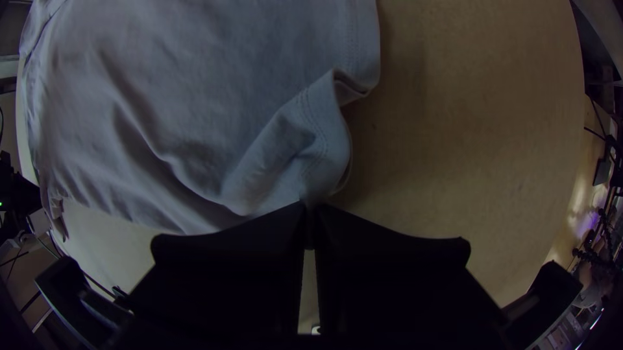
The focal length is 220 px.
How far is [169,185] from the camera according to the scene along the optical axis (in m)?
0.126

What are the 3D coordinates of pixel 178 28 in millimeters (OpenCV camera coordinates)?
(-87, -79, 113)

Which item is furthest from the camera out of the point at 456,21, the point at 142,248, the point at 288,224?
the point at 142,248

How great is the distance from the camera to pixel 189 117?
0.125m

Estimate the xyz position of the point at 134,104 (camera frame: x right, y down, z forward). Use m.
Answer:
(-0.125, -0.031, 0.120)

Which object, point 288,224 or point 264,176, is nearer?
point 288,224

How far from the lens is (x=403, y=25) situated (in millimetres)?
108

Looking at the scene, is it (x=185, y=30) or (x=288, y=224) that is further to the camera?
(x=185, y=30)

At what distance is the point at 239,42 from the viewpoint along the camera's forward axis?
0.377 ft

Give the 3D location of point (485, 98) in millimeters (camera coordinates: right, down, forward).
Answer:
(117, -33, 112)

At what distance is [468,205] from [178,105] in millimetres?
211

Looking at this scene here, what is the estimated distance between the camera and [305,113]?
0.324 feet

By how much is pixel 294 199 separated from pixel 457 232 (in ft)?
0.418

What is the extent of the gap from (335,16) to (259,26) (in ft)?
0.143

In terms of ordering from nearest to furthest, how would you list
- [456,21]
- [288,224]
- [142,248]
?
1. [288,224]
2. [456,21]
3. [142,248]

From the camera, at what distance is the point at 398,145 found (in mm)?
123

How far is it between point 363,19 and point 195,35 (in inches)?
4.00

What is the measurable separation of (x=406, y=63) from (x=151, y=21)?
17.5cm

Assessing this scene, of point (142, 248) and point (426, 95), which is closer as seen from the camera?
point (426, 95)

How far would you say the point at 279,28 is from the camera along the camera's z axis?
113 millimetres

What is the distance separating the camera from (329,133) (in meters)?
0.099

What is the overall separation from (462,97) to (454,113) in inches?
0.48

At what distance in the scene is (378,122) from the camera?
0.121 meters
